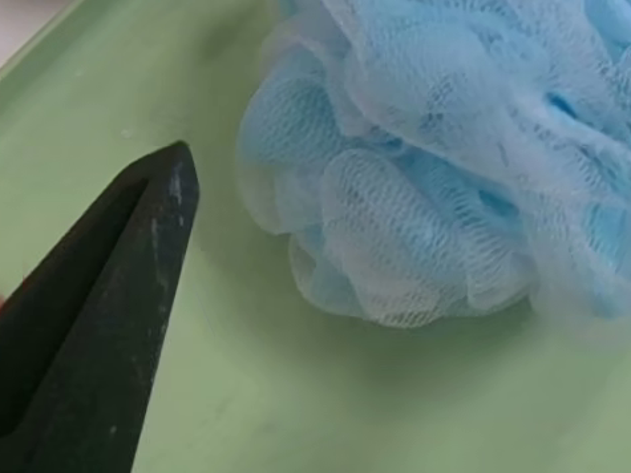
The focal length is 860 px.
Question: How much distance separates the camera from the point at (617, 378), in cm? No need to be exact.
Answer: 24

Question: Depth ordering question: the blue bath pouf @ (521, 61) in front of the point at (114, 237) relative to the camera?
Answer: No.

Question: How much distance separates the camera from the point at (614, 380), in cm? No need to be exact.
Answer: 24

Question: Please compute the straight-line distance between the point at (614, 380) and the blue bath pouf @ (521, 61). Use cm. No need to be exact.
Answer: 13

